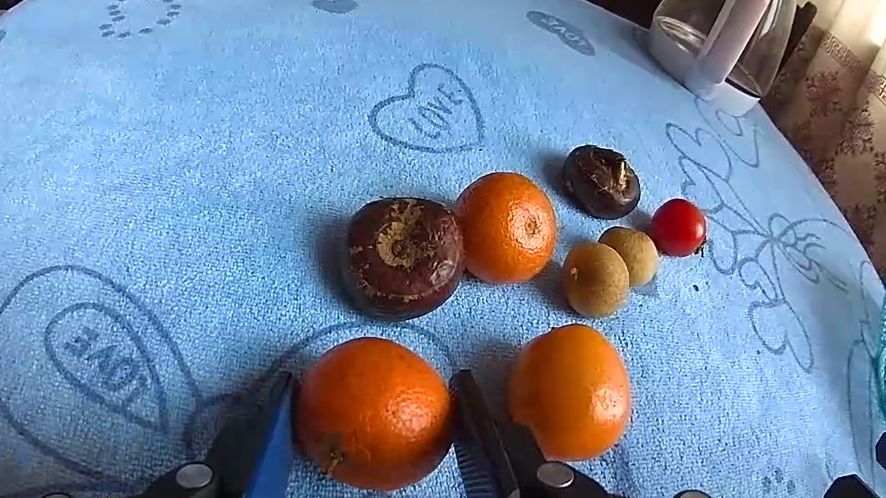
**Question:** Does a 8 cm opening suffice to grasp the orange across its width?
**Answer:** yes

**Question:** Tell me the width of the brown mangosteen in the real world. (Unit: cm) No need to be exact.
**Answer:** roughly 4 cm

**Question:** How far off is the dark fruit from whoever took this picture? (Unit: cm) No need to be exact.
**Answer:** 20 cm, roughly.

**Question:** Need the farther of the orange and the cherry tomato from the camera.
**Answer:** That would be the cherry tomato.

